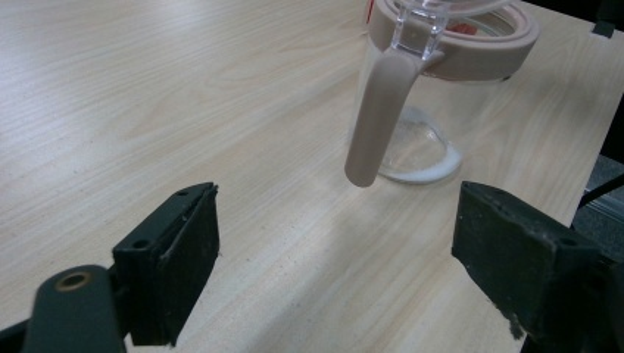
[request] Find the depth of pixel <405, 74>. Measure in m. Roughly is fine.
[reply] That's 0.13 m.
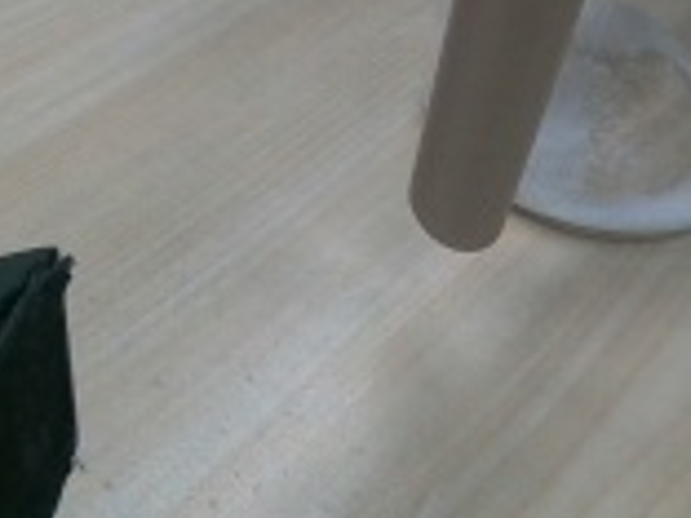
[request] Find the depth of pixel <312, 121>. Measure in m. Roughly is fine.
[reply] That's 0.21 m.
